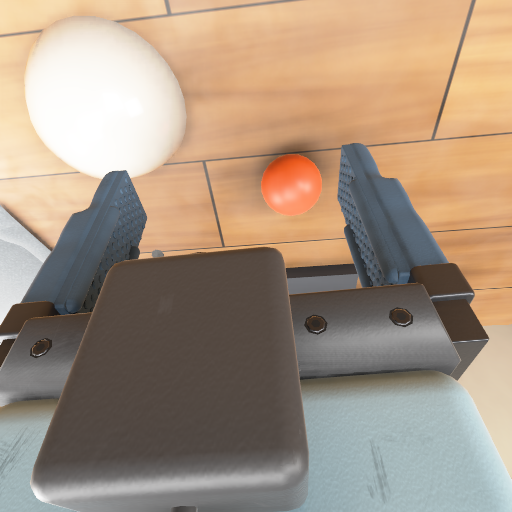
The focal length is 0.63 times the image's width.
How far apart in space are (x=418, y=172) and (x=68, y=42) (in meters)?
0.244

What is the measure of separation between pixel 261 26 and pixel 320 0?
34 mm

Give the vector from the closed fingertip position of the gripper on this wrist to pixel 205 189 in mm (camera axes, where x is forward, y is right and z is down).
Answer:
(111, -32, -20)

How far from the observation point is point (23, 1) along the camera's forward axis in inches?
7.05

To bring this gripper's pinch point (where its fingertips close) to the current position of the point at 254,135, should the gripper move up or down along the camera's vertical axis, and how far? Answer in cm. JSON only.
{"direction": "up", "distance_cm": 5.2}

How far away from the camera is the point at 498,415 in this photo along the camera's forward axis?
4.235 feet

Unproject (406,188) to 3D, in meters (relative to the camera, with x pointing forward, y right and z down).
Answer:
(0.264, 0.121, -0.054)

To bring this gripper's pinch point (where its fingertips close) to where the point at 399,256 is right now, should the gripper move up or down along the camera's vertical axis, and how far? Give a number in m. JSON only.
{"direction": "down", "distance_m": 0.034}

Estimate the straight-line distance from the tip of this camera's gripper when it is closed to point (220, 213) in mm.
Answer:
130

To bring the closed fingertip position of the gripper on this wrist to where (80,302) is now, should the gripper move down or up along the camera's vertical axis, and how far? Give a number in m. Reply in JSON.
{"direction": "down", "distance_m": 0.048}

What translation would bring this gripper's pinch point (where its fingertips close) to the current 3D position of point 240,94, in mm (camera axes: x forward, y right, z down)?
(59, -1, -71)

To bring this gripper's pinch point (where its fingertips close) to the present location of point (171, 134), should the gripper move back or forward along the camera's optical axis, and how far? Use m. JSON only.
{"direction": "forward", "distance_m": 0.058}

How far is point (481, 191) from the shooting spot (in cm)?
26.6

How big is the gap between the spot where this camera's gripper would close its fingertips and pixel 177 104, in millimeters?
92

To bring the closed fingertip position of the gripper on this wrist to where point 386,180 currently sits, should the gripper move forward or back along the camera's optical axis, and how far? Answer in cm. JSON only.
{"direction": "back", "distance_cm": 3.6}

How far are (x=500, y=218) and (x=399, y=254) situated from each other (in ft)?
0.852

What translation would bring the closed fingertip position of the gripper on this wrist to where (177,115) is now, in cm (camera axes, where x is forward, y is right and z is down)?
(5.7, -4.2, -5.7)

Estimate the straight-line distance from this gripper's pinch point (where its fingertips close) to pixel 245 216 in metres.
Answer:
0.130

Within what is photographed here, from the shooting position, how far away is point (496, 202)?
27.4 cm

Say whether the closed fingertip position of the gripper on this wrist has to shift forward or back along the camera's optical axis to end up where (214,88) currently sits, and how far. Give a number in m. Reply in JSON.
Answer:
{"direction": "forward", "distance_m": 0.056}
